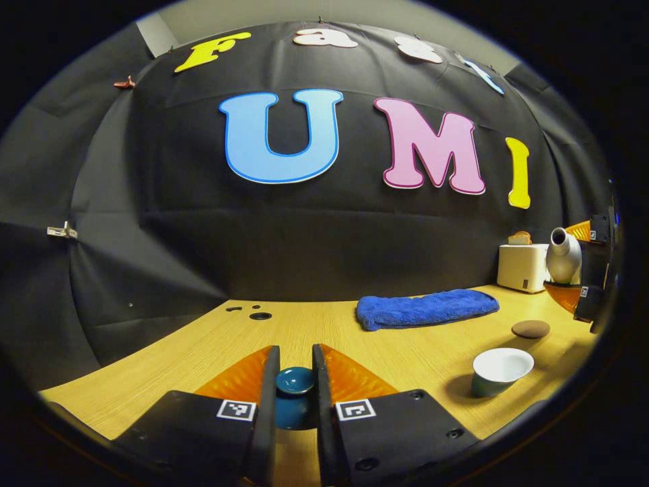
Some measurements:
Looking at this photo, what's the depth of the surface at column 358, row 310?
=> Depth: 50.0cm.
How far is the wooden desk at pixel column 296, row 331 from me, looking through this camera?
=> I'd say 39.2cm.
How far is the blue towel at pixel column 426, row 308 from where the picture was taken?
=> Roughly 43.6cm.
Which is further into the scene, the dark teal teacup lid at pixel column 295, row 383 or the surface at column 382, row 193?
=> Looks like the surface at column 382, row 193.
